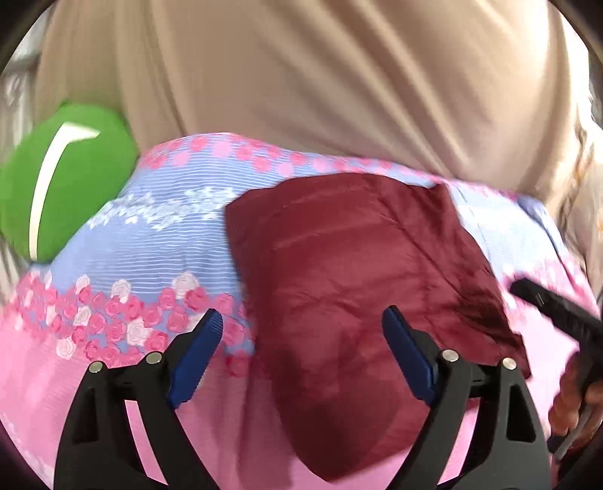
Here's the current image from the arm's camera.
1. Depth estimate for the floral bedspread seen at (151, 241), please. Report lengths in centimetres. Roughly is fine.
approx. 28 centimetres
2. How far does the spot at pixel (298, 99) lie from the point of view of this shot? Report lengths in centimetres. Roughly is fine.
approx. 34 centimetres
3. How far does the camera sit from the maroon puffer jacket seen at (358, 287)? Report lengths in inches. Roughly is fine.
approx. 8 inches
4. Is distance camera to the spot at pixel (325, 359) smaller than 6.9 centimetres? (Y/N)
N
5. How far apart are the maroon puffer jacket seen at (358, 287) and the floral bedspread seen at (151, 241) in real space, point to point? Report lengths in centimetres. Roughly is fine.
approx. 28 centimetres
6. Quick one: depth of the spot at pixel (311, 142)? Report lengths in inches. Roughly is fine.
approx. 16 inches
